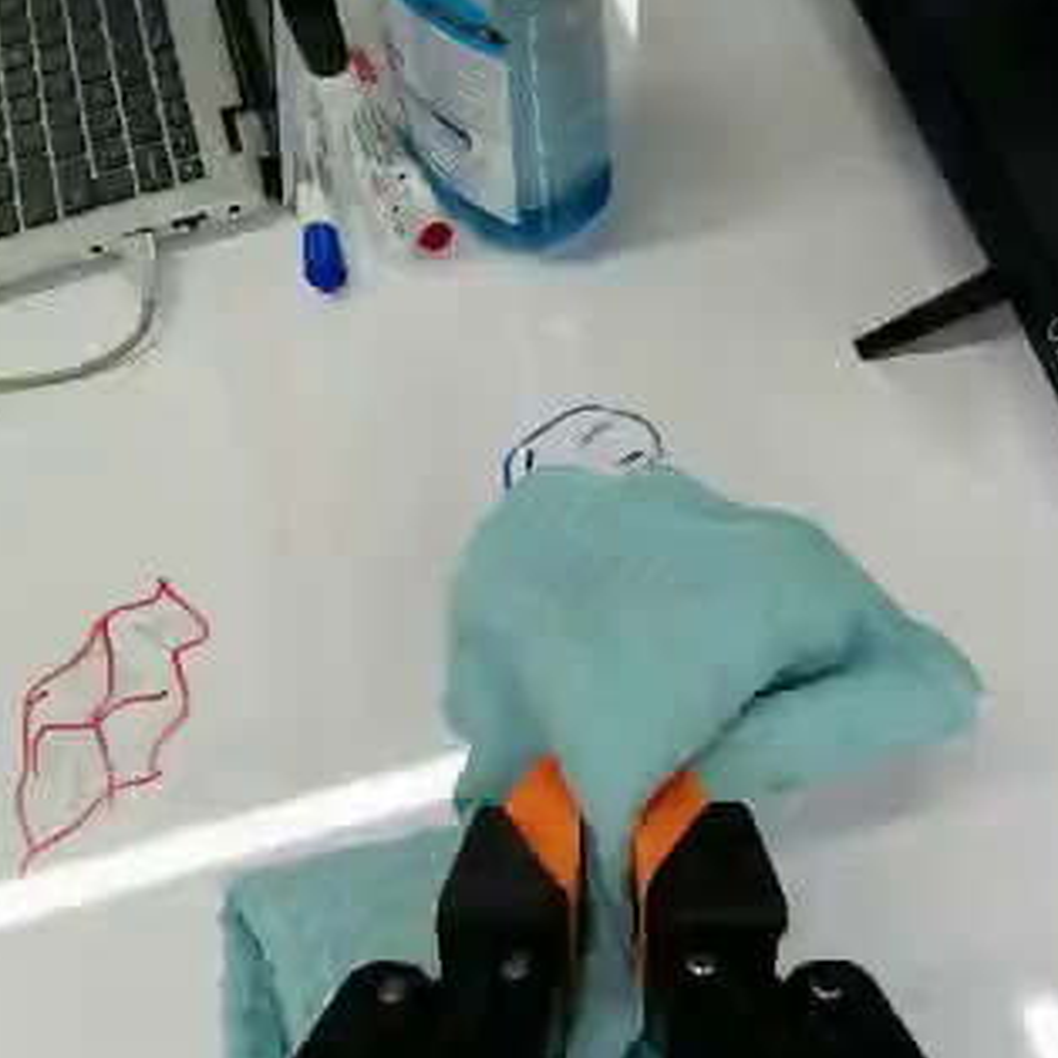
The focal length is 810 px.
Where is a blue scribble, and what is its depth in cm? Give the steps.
Location: (587, 439)
Edges: (505, 453), (654, 431)
Apparent span = sqrt((654 - 505)**2 + (453 - 431)**2) = 151 px
Actual span ~ 6.4 cm
Depth = focal length * actual span / apparent span = 810 * 6.4 / 151 = 34.3 cm
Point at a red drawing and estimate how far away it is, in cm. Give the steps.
Location: (112, 719)
Edges: (13, 813), (206, 620)
Apparent span = sqrt((206 - 13)**2 + (813 - 620)**2) = 273 px
Actual span ~ 10.0 cm
Depth = focal length * actual span / apparent span = 810 * 10.0 / 273 = 29.7 cm
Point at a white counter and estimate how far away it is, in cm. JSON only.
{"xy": [904, 493], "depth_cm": 32.9}
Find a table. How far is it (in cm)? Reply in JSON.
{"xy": [1005, 850], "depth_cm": 28.8}
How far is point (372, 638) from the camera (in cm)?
31.7
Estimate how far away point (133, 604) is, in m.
0.323
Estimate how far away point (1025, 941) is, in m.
0.279
